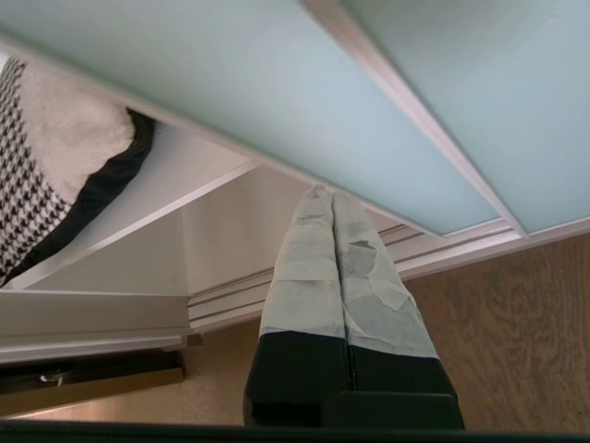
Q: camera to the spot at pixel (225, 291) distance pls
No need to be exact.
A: About 1.05 m.
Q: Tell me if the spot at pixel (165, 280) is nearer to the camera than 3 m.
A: yes
